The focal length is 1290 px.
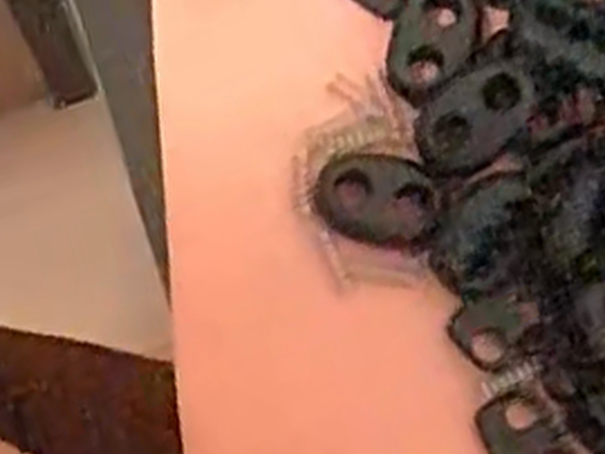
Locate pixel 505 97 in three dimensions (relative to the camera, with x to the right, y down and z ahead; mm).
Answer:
(33, -21, 214)

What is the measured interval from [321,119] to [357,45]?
0.01 metres

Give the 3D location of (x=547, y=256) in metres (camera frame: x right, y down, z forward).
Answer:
(0.039, 0.005, 0.208)

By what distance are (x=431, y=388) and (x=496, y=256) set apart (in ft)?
0.08

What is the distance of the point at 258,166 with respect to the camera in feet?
0.71

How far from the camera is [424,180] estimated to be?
0.21 m

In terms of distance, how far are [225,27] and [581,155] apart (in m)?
0.06

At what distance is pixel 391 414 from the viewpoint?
0.676 feet

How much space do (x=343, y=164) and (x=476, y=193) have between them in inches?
0.88

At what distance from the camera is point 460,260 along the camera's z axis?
21.0 cm

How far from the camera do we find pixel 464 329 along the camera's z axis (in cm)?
20.8

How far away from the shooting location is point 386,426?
206mm

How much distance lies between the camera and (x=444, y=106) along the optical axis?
21.5 cm

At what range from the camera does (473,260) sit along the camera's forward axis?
0.21 m

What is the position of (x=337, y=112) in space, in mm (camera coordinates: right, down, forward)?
(6, -19, 218)

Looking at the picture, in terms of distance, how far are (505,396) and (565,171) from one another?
0.04 m

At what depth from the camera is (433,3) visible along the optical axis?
220 mm

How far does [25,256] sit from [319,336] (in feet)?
0.24
